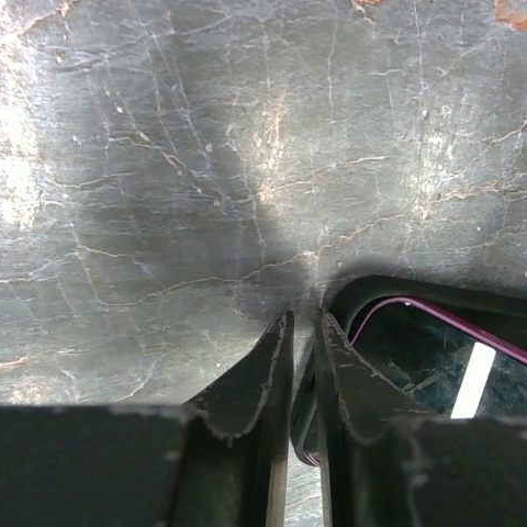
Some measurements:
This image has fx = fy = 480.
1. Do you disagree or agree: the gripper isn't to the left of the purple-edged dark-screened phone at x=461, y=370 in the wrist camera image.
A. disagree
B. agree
A
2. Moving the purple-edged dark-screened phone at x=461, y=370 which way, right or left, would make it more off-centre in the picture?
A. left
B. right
B
